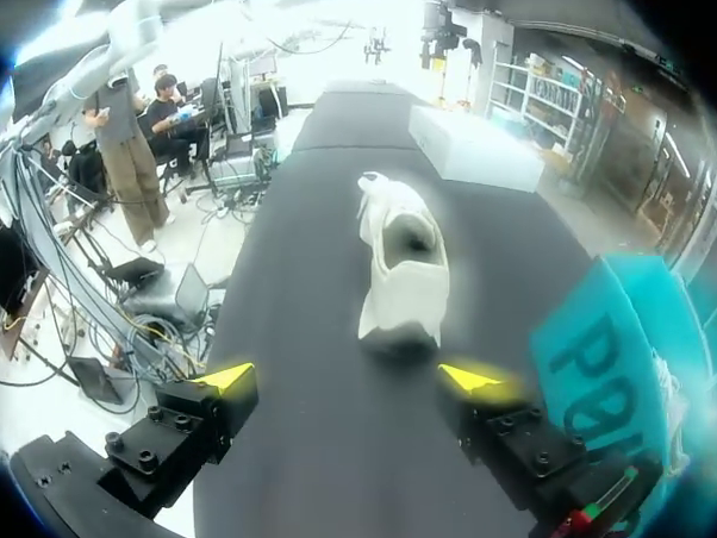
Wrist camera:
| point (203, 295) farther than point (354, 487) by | 0.86 m |
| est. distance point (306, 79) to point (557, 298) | 4.61 m |
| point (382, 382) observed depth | 0.24 m |
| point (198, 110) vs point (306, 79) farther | Point (306, 79) |
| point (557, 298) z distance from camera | 0.31 m |
